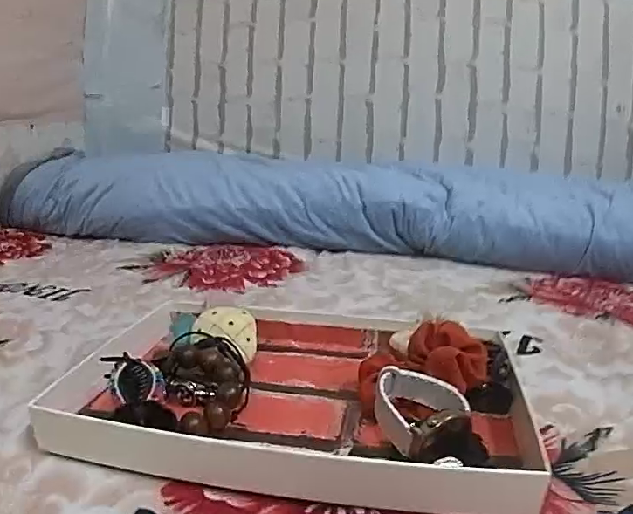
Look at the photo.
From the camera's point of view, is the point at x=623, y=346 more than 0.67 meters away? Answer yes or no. no
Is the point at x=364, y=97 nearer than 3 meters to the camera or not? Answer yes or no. yes
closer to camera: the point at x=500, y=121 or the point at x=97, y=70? the point at x=500, y=121
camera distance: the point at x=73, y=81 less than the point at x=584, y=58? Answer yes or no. no
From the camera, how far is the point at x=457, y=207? 0.89 meters
